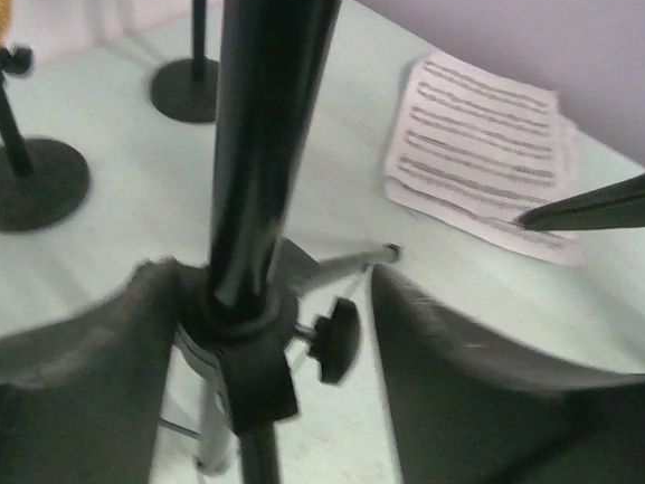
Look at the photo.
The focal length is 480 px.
> If the camera stays put, does the round-based holder at (x=12, y=203) need to go right or left to end up horizontally centred?
Right.
> Does a forward translation of 0.091 metres carry the gripper's fingertips past the point level with the round-based holder at (x=12, y=203)?
No.
